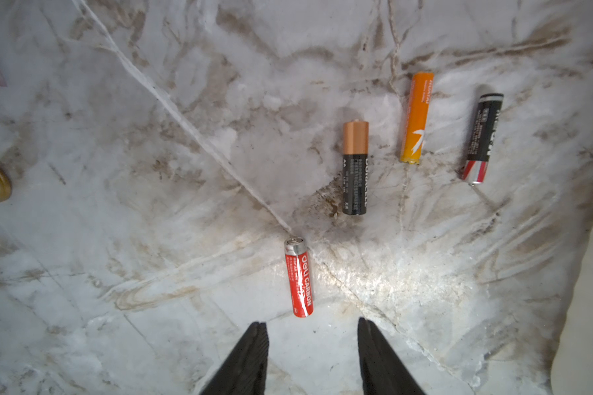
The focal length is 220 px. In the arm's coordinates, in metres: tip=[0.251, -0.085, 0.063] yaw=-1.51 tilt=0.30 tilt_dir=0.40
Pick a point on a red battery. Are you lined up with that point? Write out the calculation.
Red battery: at (296, 254)
Spot straight below the gripper: (322, 270)
Error right in the picture: about -0.016 m
Error up in the picture: about 0.014 m
Picture right, in the arm's axes = (cos(yaw), sin(yaw)) = (cos(-1.51), sin(-1.51)) = (0.061, -0.998)
Picture up, in the arm's axes = (-sin(yaw), cos(yaw)) = (0.998, 0.061)
Move = error right * picture right + error up * picture up = -0.016 * (0.061, -0.998) + 0.014 * (0.998, 0.061) = (0.013, 0.017) m
New position = tip + move = (0.251, -0.085) + (0.013, 0.017) = (0.264, -0.068) m
Distance to move = sqrt(0.013^2 + 0.017^2) = 0.021 m
Lined up (within 0.02 m)? 0.021 >= 0.02, so no
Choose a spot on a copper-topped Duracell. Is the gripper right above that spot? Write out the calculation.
Copper-topped Duracell: at (356, 128)
Spot straight below the gripper: (322, 270)
Error right in the picture: about 0.018 m
Error up in the picture: about 0.083 m
Picture right, in the arm's axes = (cos(yaw), sin(yaw)) = (cos(-1.51), sin(-1.51)) = (0.061, -0.998)
Picture up, in the arm's axes = (-sin(yaw), cos(yaw)) = (0.998, 0.061)
Move = error right * picture right + error up * picture up = 0.018 * (0.061, -0.998) + 0.083 * (0.998, 0.061) = (0.084, -0.013) m
New position = tip + move = (0.251, -0.085) + (0.084, -0.013) = (0.335, -0.098) m
Distance to move = sqrt(0.084^2 + (-0.013)^2) = 0.085 m
Lined up (within 0.02 m)? 0.085 >= 0.02, so no
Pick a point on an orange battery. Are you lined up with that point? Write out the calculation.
Orange battery: at (422, 79)
Spot straight below the gripper: (322, 270)
Error right in the picture: about 0.051 m
Error up in the picture: about 0.106 m
Picture right, in the arm's axes = (cos(yaw), sin(yaw)) = (cos(-1.51), sin(-1.51)) = (0.061, -0.998)
Picture up, in the arm's axes = (-sin(yaw), cos(yaw)) = (0.998, 0.061)
Move = error right * picture right + error up * picture up = 0.051 * (0.061, -0.998) + 0.106 * (0.998, 0.061) = (0.109, -0.044) m
New position = tip + move = (0.251, -0.085) + (0.109, -0.044) = (0.360, -0.129) m
Distance to move = sqrt(0.109^2 + (-0.044)^2) = 0.118 m
Lined up (within 0.02 m)? 0.118 >= 0.02, so no
